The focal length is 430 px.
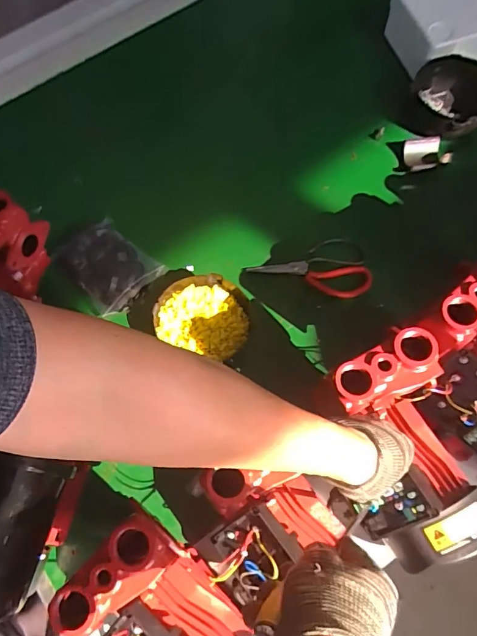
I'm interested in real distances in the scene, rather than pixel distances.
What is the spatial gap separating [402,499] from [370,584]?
21.3cm

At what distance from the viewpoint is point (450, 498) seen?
0.475 metres

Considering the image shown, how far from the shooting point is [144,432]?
0.260 meters

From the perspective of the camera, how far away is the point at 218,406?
0.276 meters

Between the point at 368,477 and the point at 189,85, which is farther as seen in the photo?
the point at 189,85

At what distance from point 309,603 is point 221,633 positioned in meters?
0.230

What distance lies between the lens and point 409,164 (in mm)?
811

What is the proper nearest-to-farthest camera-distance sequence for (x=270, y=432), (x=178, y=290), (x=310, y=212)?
(x=270, y=432) → (x=178, y=290) → (x=310, y=212)

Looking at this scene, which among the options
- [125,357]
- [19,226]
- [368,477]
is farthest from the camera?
[19,226]

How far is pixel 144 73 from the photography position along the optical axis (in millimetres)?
1020

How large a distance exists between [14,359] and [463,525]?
1.550 ft

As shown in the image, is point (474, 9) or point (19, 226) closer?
point (19, 226)

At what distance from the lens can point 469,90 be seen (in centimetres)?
85.7

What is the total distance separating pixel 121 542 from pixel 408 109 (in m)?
0.810

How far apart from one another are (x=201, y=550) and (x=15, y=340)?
1.444 feet

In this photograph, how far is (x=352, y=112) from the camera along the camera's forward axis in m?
1.108

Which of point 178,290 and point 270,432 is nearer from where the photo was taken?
point 270,432

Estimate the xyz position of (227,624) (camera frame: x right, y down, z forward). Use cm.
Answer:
(-1.3, 33.1, 41.9)

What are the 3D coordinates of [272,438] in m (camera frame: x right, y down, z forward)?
(0.023, 0.091, 0.311)

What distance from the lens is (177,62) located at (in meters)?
1.000

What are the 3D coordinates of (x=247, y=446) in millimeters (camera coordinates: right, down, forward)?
(4, 94, 298)

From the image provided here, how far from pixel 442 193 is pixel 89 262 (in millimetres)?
635

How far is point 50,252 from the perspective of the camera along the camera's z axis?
71.0 cm
